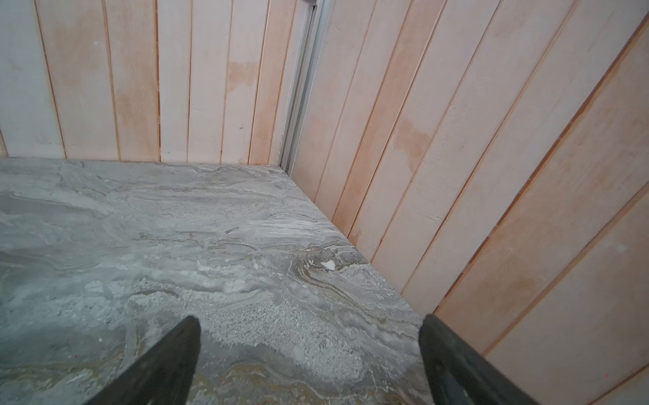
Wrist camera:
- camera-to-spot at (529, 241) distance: 0.24 m
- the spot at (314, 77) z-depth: 0.50 m
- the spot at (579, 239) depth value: 0.21 m
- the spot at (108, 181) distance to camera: 0.34 m
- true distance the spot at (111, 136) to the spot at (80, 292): 0.31 m
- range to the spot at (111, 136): 0.41 m
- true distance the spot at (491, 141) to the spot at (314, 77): 0.37 m
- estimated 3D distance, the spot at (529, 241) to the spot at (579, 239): 0.03 m
